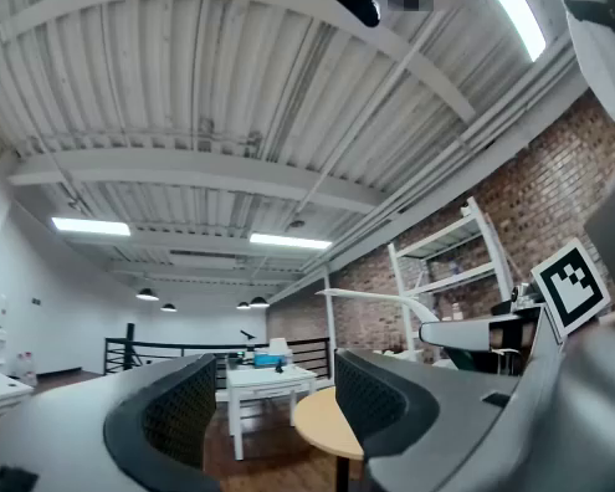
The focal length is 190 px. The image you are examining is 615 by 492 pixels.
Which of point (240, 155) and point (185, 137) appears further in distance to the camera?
point (240, 155)

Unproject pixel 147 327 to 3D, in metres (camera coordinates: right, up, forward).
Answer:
(-3.526, -1.801, 3.040)

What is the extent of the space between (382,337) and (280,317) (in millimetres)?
2681

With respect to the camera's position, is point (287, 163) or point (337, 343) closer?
point (287, 163)

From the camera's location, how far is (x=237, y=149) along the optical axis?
5.641 ft

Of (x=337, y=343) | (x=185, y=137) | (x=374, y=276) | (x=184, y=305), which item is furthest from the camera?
(x=184, y=305)

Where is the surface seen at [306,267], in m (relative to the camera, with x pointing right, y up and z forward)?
(-0.022, -0.478, 4.132)

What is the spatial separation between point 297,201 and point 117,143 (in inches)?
87.02

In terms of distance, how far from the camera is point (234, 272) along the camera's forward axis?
397.3cm

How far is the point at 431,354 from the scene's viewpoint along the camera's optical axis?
1.701 meters

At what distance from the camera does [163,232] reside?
8.252ft

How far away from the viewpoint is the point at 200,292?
3.916 m

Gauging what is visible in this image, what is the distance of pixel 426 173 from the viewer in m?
1.806

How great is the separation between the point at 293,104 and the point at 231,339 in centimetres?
455.4

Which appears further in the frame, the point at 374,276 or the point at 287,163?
the point at 374,276

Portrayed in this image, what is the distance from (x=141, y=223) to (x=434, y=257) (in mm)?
3998

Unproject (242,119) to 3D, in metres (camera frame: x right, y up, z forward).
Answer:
(-0.537, 1.143, 1.460)

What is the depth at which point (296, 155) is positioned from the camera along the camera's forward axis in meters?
1.917

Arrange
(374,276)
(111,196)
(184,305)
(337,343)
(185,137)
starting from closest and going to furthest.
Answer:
(185,137) → (111,196) → (374,276) → (337,343) → (184,305)

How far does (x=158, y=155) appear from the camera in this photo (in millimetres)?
1348

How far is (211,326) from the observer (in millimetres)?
3778

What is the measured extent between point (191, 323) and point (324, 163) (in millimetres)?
4199

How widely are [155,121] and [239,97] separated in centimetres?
79.2
